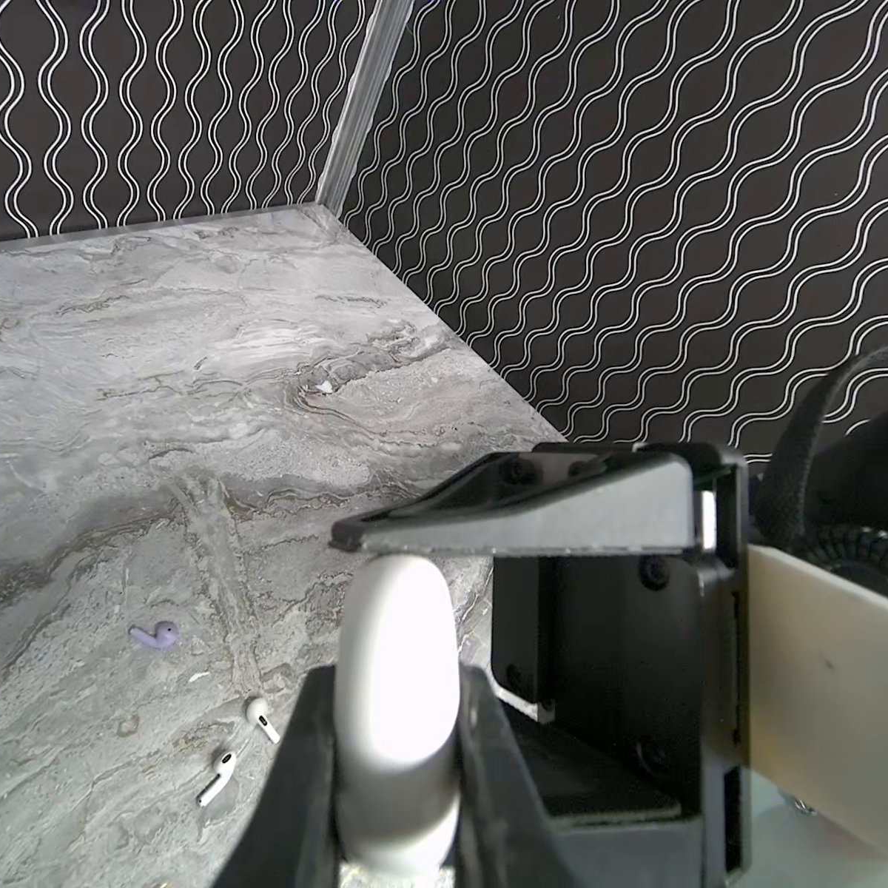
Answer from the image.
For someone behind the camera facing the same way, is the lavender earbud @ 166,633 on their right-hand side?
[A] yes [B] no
B
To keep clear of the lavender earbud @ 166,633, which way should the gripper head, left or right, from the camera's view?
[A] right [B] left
A
